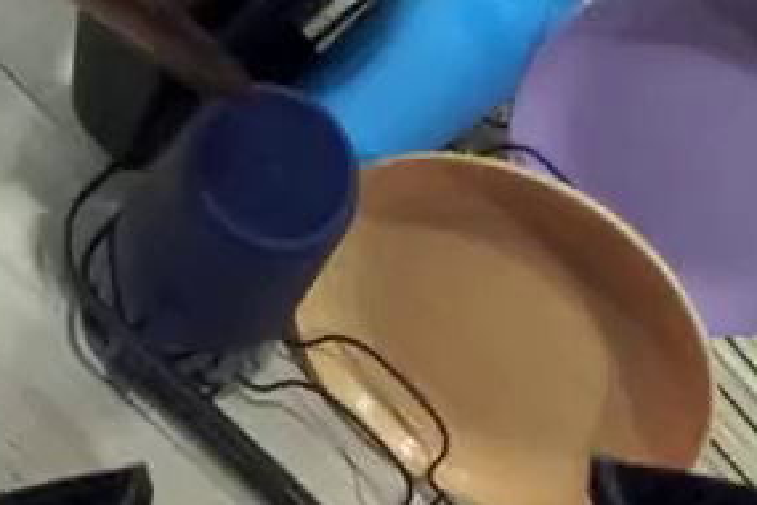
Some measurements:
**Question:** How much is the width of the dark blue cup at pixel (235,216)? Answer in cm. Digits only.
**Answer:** 5.8

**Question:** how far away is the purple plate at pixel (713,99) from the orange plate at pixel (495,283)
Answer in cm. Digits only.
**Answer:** 14.3

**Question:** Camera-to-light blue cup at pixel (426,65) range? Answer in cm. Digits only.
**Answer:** 40.0

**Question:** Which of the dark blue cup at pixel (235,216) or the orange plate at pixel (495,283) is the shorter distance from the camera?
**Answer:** dark blue cup

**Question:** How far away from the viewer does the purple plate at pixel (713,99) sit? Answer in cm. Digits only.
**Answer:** 42.3

